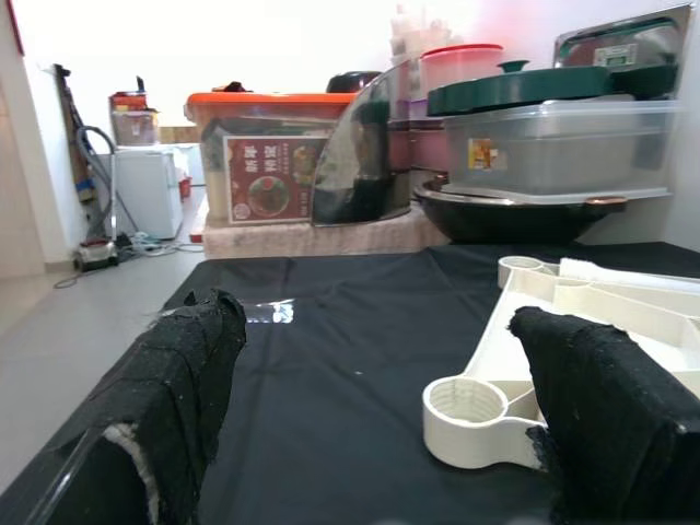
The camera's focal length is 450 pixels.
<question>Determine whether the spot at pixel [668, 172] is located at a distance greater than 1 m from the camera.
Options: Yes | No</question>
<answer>No</answer>
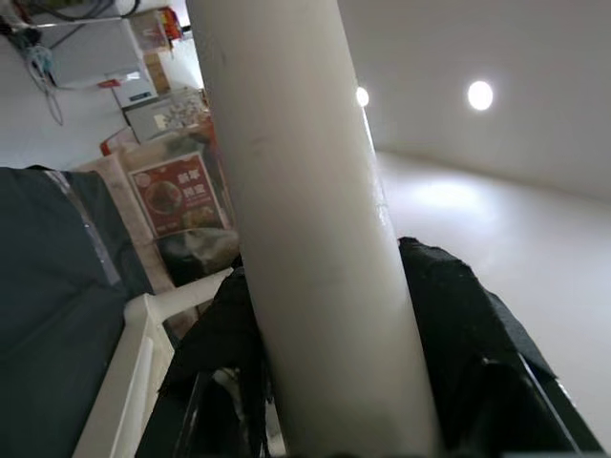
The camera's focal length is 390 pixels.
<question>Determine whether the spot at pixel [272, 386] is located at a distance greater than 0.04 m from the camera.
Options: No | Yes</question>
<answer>Yes</answer>
